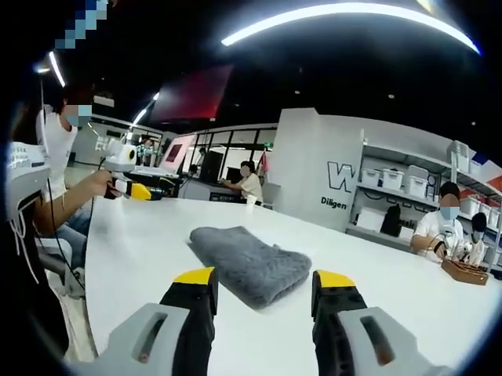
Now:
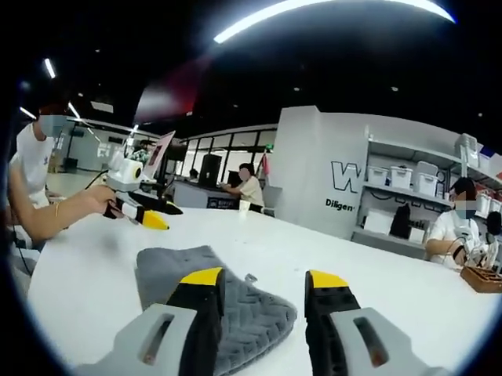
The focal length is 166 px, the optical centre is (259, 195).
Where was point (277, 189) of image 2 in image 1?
[276, 186]
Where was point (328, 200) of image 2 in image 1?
[323, 198]
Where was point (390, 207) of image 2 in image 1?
[381, 207]
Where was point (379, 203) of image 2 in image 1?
[371, 202]
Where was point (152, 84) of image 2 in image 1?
[167, 85]
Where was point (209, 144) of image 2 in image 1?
[208, 140]
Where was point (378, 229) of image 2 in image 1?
[370, 227]
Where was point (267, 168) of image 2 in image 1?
[267, 165]
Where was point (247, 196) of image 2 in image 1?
[247, 192]
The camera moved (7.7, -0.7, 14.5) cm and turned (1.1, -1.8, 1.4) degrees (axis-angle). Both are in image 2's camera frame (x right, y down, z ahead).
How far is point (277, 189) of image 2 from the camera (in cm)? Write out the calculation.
Same point in image 1: (276, 186)
Lens distortion: small
Without the rotation = (276, 186) rotated by (-1.1, 1.8, -1.4) degrees = (281, 189)
Parallax in x = 281 - 277 = 4 px, too small to triangulate
Depth by eye ≈ 265.8 cm
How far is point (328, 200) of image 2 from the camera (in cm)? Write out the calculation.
Same point in image 1: (323, 198)
Lens distortion: small
Without the rotation = (323, 198) rotated by (-1.1, 1.8, -1.4) degrees = (329, 200)
Parallax in x = 329 - 328 = 1 px, too small to triangulate
Depth by eye ≈ 252.5 cm
